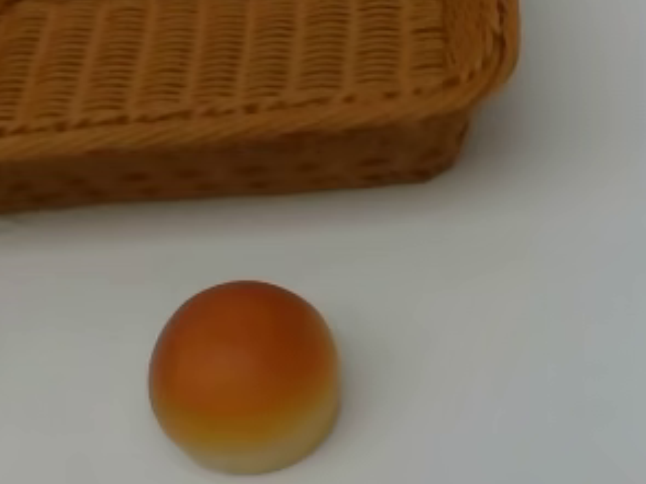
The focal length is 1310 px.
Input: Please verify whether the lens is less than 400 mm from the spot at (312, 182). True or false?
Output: False
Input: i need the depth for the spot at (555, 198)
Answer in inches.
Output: Around 20.7 in
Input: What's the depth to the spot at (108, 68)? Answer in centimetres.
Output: Around 61.5 cm
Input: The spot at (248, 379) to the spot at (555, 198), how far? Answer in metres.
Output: Around 0.163 m
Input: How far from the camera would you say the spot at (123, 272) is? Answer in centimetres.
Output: Around 53.5 cm
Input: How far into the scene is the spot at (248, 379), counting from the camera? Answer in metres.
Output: Around 0.433 m
